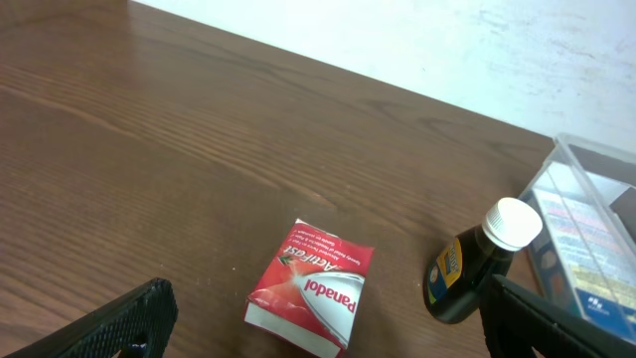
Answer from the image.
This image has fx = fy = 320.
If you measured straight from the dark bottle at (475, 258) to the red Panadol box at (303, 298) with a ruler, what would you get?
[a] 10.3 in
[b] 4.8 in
[b] 4.8 in
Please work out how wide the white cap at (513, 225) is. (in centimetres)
3.0 cm
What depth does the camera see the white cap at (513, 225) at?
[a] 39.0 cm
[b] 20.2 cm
[b] 20.2 cm
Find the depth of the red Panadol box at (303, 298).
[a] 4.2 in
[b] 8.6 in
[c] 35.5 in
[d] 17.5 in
[b] 8.6 in
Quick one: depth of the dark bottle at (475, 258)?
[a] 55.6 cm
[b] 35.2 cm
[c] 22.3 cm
[c] 22.3 cm
